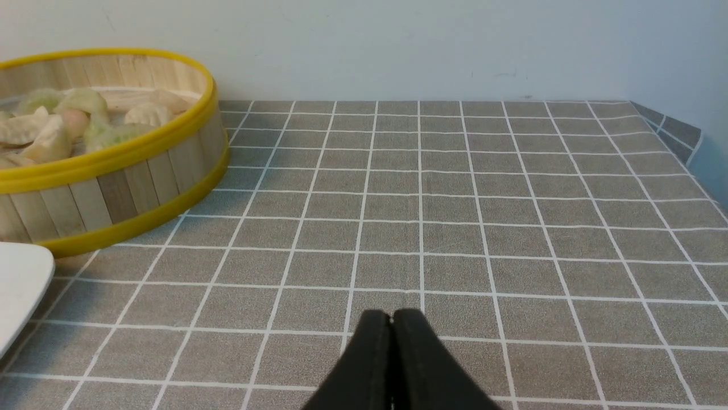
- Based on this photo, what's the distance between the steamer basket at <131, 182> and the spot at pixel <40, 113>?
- 0.151 m.
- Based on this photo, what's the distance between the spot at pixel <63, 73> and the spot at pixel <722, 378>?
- 0.558 m.
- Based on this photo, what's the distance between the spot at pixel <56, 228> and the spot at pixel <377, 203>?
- 0.212 m.
